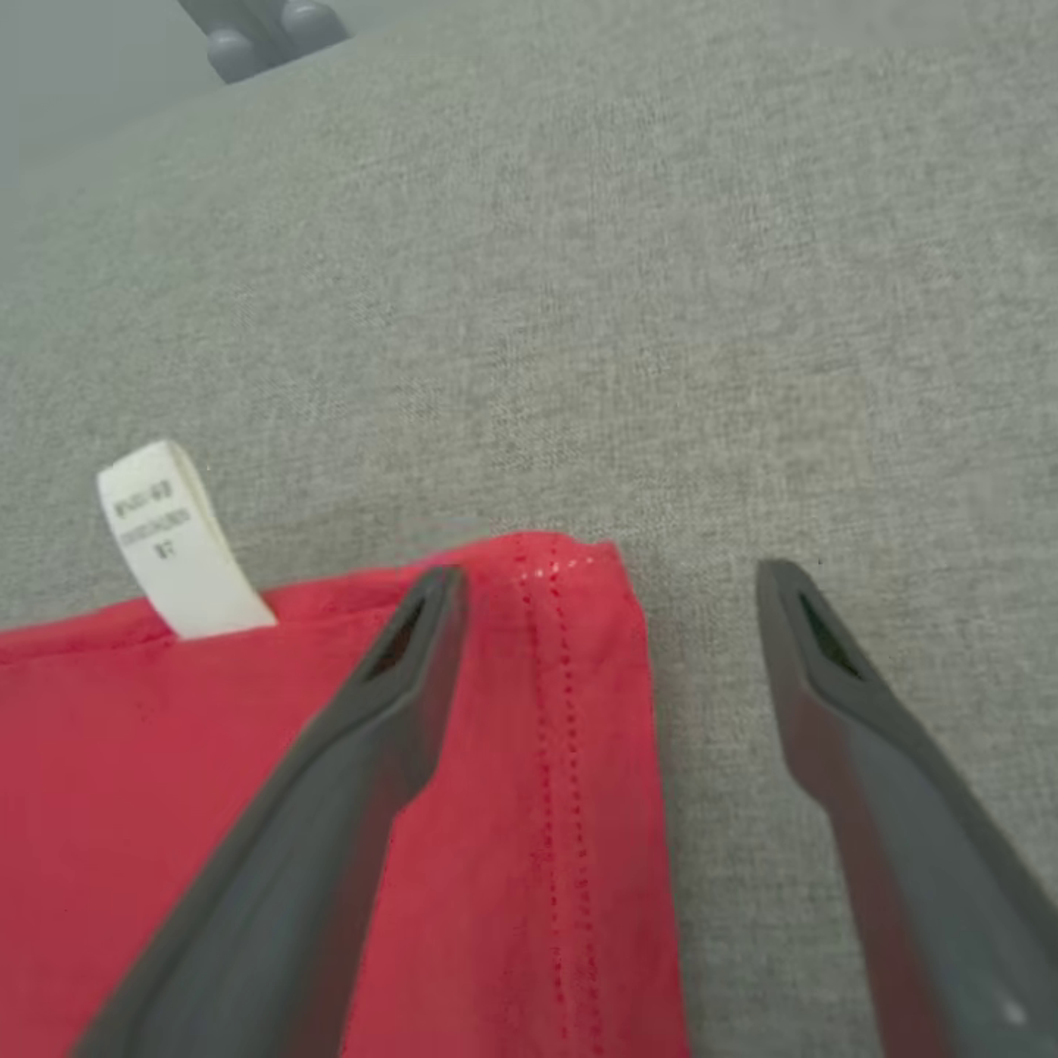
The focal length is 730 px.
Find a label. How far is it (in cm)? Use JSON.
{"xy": [155, 501], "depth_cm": 11.7}
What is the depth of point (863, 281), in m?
0.141
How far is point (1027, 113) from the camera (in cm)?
14.6
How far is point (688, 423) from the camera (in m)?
0.140
